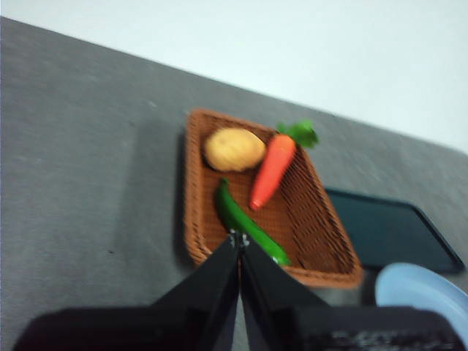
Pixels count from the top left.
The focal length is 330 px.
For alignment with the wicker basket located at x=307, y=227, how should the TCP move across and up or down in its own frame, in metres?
right by 0.087 m and down by 0.140 m
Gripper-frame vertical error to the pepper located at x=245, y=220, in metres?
down by 0.110 m
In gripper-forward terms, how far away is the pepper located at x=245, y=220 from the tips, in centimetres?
22.4 cm
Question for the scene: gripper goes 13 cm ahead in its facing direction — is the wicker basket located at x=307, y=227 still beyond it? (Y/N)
Y
